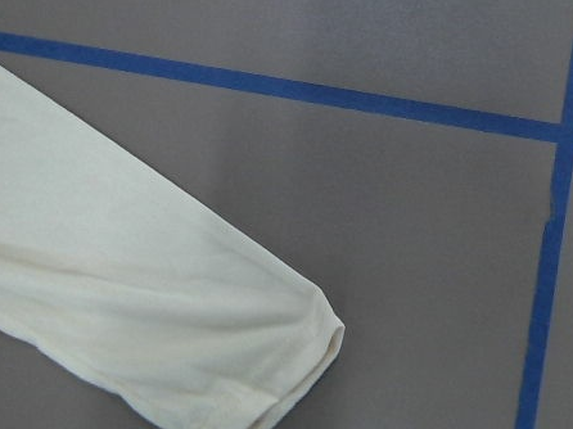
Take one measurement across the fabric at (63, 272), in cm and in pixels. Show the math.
Actual size ≈ 10.9 cm
Endpoints: (18, 339), (138, 161)
Size in the image = sqrt((138 - 18)^2 + (339 - 161)^2) = 215 px
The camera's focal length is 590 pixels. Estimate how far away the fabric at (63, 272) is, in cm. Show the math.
Depth = focal length * actual size / size in the image = 590 * 10.9 / 215 = 29.9 cm
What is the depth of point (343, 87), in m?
0.310
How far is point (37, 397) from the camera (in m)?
0.303
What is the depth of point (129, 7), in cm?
31.5
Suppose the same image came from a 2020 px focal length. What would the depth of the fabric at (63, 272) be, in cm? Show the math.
Depth = focal length * actual size / size in the image = 2020 * 10.9 / 215 = 102.4 cm
